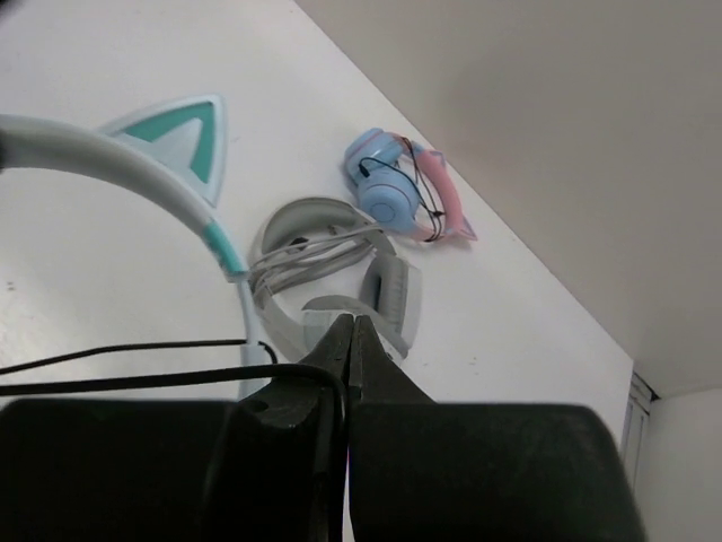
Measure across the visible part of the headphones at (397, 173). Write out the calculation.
Real span: about 16.6 cm
Opposite edges: (380, 129), (425, 241)
Span in the image = sqrt((425 - 380)^2 + (241 - 129)^2) = 121 px
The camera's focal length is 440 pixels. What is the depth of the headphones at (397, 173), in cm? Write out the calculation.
Distance = focal length * real span / span in the image = 440 * 16.6 / 121 = 60.4 cm
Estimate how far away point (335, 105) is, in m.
0.70
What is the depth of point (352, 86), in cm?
74.0
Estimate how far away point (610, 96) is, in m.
0.60
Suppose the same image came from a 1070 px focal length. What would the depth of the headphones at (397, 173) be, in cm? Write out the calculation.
Distance = focal length * real span / span in the image = 1070 * 16.6 / 121 = 146.8 cm
